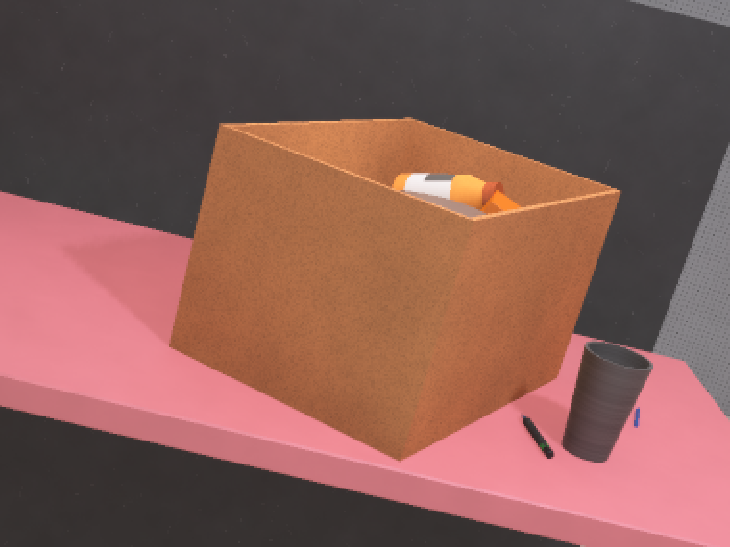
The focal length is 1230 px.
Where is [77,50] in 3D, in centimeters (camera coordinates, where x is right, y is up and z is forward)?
(-37.8, 29.3, 161.4)

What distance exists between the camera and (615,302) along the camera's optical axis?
1729 millimetres

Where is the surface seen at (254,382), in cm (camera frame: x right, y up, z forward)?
(-10.1, -10.0, 112.4)

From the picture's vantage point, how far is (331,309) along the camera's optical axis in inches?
42.30

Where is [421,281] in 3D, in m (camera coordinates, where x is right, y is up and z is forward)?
(0.047, -0.006, 1.028)

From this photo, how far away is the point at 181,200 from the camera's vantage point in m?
1.67

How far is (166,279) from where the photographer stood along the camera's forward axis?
1.35m

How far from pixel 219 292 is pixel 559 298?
367mm

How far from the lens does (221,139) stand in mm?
1109

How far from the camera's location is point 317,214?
3.509 feet

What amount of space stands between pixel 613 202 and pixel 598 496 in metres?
0.35

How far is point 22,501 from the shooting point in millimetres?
1799

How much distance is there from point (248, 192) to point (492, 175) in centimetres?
38.1

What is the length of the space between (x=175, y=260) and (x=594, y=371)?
20.65 inches

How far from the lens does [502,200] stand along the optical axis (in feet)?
4.14

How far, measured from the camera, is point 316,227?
1072 millimetres
